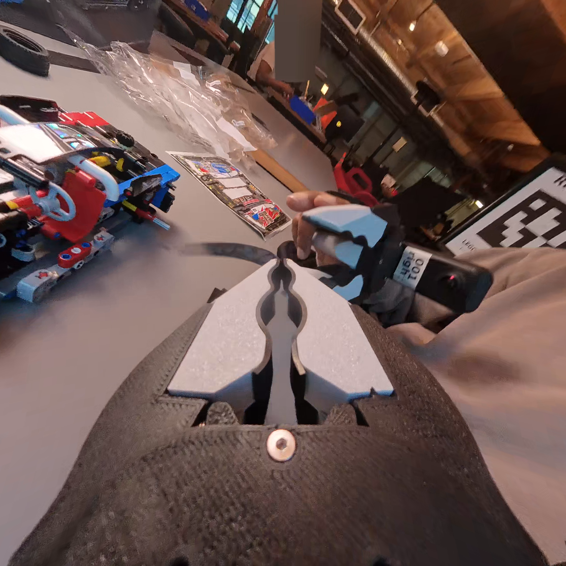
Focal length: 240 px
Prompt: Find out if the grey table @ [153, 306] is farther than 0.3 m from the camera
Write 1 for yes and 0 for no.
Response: 0

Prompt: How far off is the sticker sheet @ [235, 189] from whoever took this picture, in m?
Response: 0.426 m

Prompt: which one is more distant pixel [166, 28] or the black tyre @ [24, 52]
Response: pixel [166, 28]

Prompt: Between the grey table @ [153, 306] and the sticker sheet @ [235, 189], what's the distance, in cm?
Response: 30.1 cm

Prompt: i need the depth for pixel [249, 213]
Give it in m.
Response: 0.397 m

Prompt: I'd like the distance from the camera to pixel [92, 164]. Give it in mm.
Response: 155 mm

